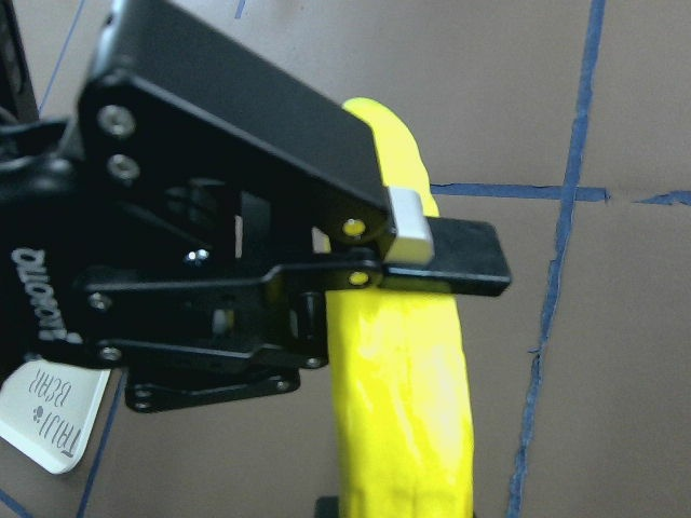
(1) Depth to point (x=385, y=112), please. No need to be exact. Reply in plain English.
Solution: From where the picture was taken, point (x=385, y=112) is about 15 cm away.
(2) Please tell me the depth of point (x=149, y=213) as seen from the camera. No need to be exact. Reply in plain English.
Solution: Looking through the camera, point (x=149, y=213) is about 11 cm away.
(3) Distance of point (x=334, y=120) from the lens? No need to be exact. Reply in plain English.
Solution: From the lens, point (x=334, y=120) is about 11 cm away.
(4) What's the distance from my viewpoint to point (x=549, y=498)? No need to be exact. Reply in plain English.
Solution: The estimated depth of point (x=549, y=498) from the camera is 30 cm.
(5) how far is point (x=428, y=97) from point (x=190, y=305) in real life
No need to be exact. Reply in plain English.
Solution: The 3D distance between point (x=190, y=305) and point (x=428, y=97) comes to 35 cm.
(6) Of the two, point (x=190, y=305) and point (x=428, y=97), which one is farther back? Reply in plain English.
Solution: Measured from the camera, the farther of point (x=190, y=305) and point (x=428, y=97) is point (x=428, y=97).
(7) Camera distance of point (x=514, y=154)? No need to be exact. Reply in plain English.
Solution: The depth of point (x=514, y=154) is 37 cm.
